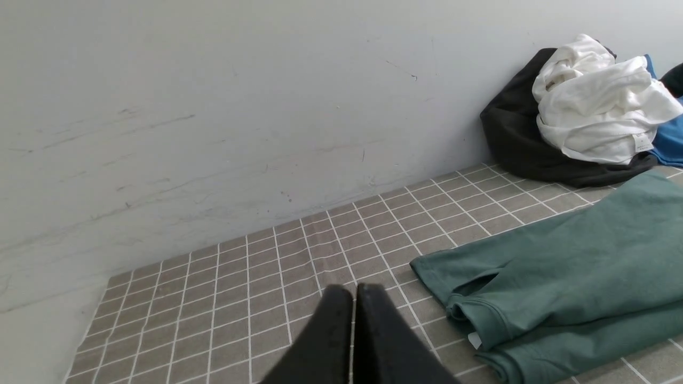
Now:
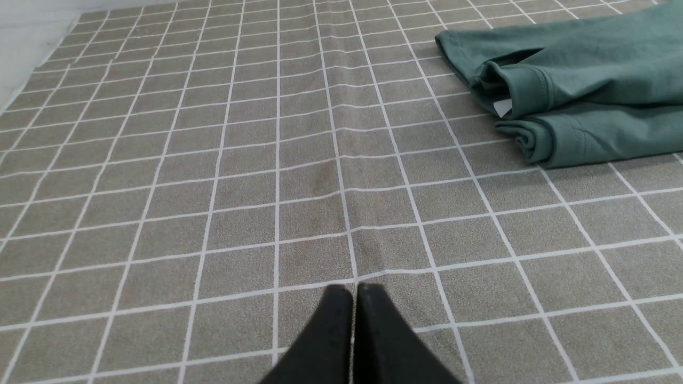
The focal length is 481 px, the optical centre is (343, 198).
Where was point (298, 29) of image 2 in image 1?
[296, 267]
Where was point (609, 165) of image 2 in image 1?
[572, 379]
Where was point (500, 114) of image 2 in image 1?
[475, 346]
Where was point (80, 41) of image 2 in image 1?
[112, 309]
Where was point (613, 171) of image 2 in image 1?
[577, 383]
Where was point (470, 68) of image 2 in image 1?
[443, 292]
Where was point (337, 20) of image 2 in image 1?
[327, 251]
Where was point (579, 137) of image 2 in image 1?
[540, 366]
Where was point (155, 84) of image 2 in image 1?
[184, 348]
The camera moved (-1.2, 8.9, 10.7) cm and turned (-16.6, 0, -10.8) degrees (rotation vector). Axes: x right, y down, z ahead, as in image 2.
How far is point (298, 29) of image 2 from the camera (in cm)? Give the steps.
Match in image 1: (296, 267)
Lens distortion: small
With the camera's turn undone = (296, 267) rotated by (16.6, 0, 10.8) degrees = (297, 117)
Parallax in y = 117 - 29 = 88 px
Pixels from centre = 117 - 198 = -81 px
Depth = (focal length × move down - pixels from centre × move ahead) / parallax = (481 × 8.9 - (-81) × 10.7) / 88 = (4280.9 - (-866.7)) / 88 = 5147.6 / 88 = 58.5 cm
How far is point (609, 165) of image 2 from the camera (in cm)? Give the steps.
Match in image 1: (572, 379)
Lens distortion: small
With the camera's turn undone = (572, 379) rotated by (16.6, 0, 10.8) degrees = (533, 268)
Parallax in y = 268 - 165 = 103 px
Pixels from centre = 268 - 198 = 70 px
Depth = (focal length × move down - pixels from centre × move ahead) / parallax = (481 × 8.9 - 70 × 10.7) / 103 = (4280.9 - 749) / 103 = 3531.9 / 103 = 34.3 cm
